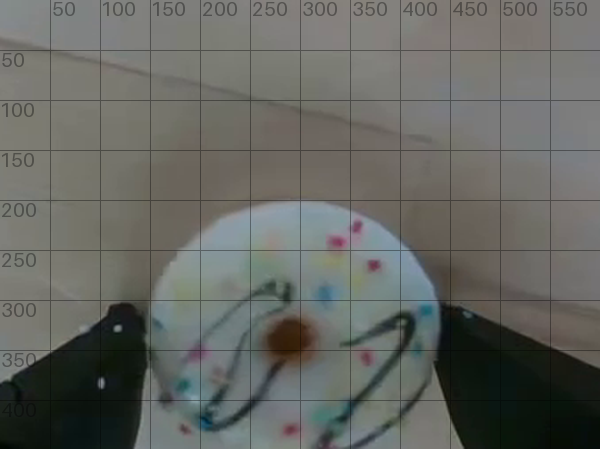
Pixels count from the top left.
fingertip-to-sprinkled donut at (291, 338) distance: 15 millimeters.
